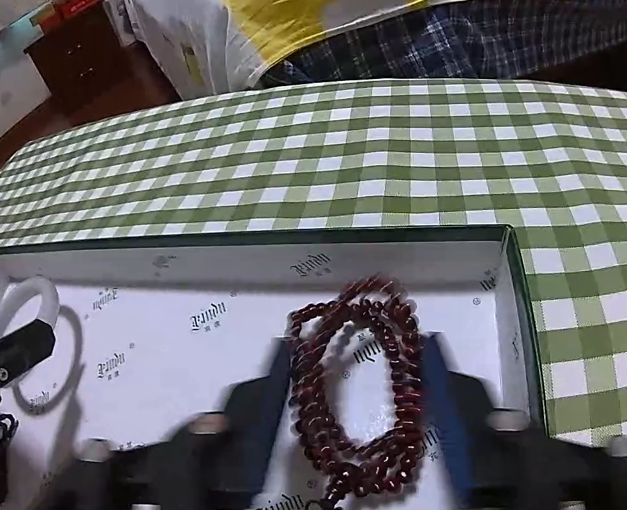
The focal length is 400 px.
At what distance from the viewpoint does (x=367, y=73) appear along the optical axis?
0.39m

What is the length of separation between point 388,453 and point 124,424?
0.12m

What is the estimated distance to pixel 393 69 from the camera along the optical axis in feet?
1.32

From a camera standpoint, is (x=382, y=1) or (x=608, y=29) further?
(x=608, y=29)

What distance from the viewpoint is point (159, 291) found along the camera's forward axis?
189mm

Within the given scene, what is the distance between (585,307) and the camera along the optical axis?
135mm

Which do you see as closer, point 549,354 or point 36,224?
point 549,354

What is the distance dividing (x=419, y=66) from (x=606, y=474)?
1.440ft

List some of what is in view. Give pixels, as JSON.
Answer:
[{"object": "dark red bead string", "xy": [359, 397]}]

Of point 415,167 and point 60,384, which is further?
point 415,167

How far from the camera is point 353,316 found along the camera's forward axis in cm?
15.1

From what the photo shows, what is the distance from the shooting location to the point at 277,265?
6.39 inches

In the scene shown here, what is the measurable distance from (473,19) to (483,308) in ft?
1.36

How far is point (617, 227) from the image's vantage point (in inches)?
6.04

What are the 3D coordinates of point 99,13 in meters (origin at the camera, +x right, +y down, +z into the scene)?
(-1.077, -1.144, 1.431)

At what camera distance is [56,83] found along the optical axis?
1.56m

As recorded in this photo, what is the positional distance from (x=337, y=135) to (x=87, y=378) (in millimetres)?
213

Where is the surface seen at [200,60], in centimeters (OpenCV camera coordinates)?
(-15.2, -24.9, 45.1)
